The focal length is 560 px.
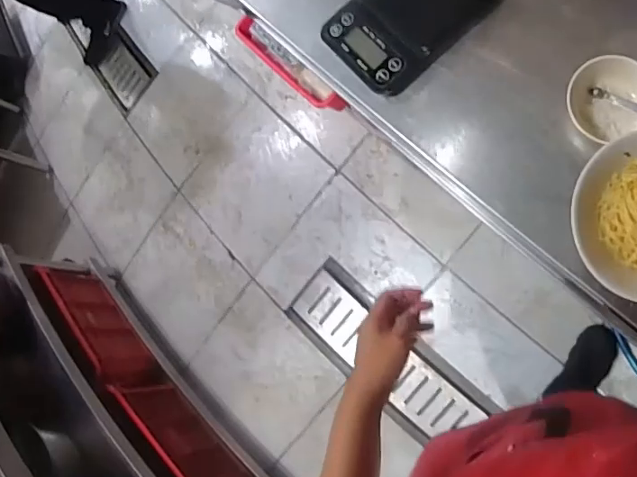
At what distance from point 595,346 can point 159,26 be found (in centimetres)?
186.3

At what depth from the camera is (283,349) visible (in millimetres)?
1555

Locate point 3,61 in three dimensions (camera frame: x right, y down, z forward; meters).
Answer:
(-1.450, -0.676, 2.085)

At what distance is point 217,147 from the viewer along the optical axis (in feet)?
5.666

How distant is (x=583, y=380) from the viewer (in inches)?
45.88

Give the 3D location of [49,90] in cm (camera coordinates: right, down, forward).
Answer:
(-121.0, -56.9, 215.8)

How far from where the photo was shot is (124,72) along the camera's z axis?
1988 mm

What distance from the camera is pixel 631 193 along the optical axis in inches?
17.60

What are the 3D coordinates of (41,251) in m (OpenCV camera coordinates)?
(-1.127, 0.088, 2.034)

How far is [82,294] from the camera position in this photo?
157.1 cm

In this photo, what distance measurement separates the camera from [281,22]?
67.2cm

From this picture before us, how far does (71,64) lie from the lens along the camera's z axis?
2.122m

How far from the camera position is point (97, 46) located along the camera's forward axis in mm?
2051
